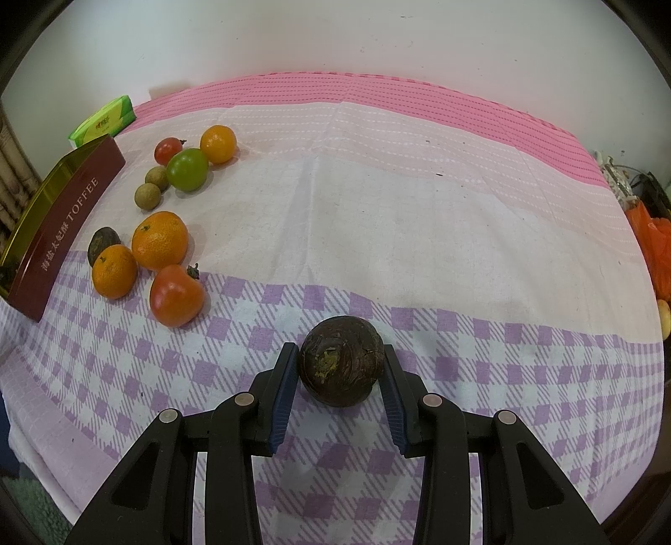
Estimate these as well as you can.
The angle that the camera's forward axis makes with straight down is 30 degrees.
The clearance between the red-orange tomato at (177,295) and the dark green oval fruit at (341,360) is 6 centimetres.
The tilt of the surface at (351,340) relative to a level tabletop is 10 degrees.
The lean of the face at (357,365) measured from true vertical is 70 degrees.
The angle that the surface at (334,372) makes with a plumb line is 66 degrees.
